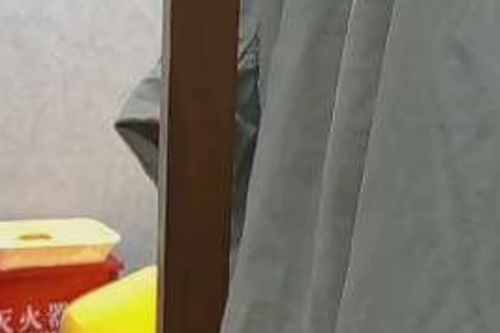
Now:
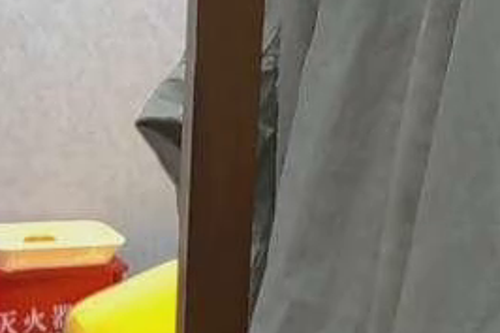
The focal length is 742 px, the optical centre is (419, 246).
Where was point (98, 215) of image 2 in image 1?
[94, 213]
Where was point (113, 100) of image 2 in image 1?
[109, 99]
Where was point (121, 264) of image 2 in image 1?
[116, 262]
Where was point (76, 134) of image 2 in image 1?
[72, 132]
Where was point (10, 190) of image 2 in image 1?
[6, 189]
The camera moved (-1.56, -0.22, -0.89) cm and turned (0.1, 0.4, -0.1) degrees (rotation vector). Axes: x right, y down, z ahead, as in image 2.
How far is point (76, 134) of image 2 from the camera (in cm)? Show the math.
In image 1: (72, 132)
Lens distortion: small
Without the rotation = (72, 132) rotated by (-0.1, -0.4, 0.1) degrees = (66, 132)
Shift in x = 66 - 76 = -10 px
Pixels from centre = 66 - 419 = -353 px
Depth = (focal length * move right - pixels from centre * move ahead) / shift = (742 * (-1.56) - (-353) * (-0.89)) / (-10) = (-1157.52 - 314.17) / (-10) = -1471.69 / (-10) = 147.2 cm
